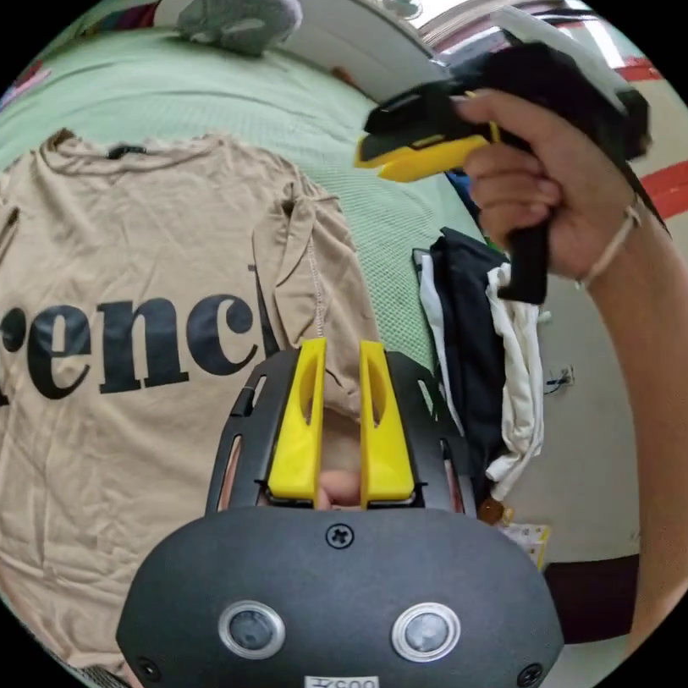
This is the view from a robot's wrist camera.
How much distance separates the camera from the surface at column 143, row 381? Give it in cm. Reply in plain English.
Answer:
From where the picture was taken, the surface at column 143, row 381 is about 13.8 centimetres away.
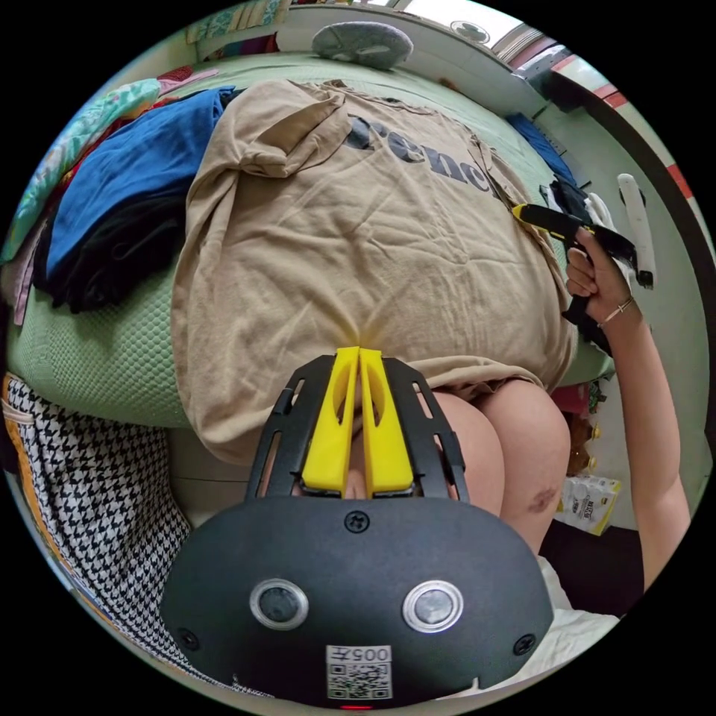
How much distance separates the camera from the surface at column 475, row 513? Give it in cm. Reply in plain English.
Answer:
From where the picture was taken, the surface at column 475, row 513 is about 4.6 centimetres away.
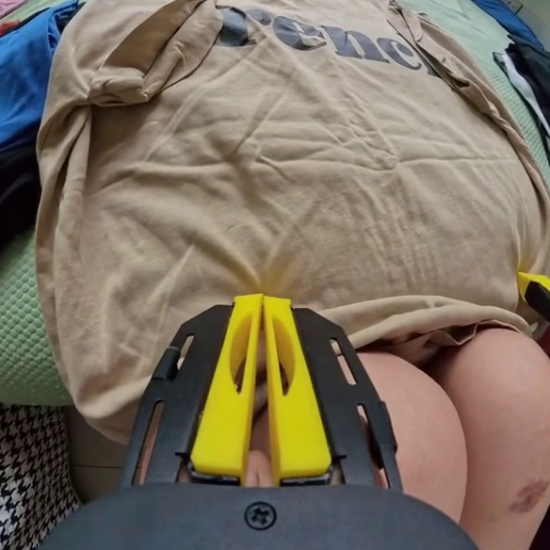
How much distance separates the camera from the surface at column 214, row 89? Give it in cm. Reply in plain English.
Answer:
From where the picture was taken, the surface at column 214, row 89 is about 16.2 centimetres away.
